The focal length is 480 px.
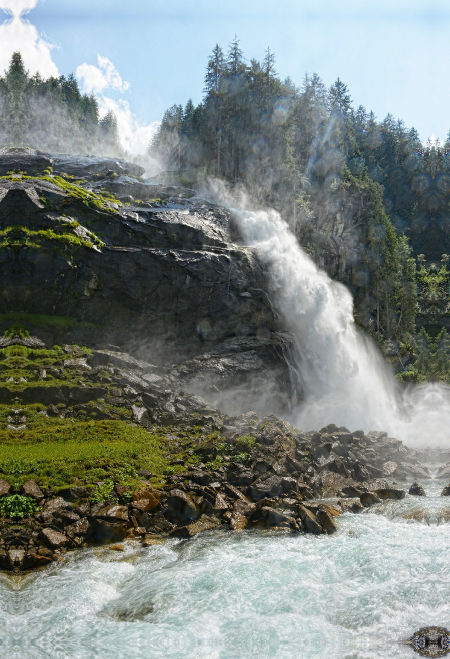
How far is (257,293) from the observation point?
33.6m

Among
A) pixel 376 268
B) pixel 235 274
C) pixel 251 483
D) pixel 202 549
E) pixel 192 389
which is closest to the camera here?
pixel 202 549

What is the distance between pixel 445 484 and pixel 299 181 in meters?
39.1

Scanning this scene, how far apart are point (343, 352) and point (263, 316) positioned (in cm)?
730

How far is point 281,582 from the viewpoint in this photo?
10.2m

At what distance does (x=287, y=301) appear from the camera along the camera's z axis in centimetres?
3531

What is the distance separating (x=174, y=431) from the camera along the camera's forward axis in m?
20.9

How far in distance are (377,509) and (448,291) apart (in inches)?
2050

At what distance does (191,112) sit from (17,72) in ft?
96.4

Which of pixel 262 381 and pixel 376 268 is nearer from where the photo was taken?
pixel 262 381

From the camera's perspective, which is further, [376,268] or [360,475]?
[376,268]

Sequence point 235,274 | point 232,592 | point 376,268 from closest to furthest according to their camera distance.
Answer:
point 232,592 < point 235,274 < point 376,268

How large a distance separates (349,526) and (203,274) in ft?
71.0

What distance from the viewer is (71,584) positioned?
10016 millimetres

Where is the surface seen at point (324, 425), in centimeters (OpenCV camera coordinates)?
(600, 580, 2916)

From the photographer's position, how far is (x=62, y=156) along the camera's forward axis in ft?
164

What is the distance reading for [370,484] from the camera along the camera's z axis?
17.4 metres

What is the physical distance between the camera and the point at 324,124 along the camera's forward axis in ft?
201

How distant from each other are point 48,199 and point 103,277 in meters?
6.25

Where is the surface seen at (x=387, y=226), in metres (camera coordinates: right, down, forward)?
(18.92, -12.01, 56.19)

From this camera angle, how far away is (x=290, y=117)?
186 ft

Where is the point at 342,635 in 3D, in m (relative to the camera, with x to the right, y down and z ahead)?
(2.03, 5.30, 8.34)
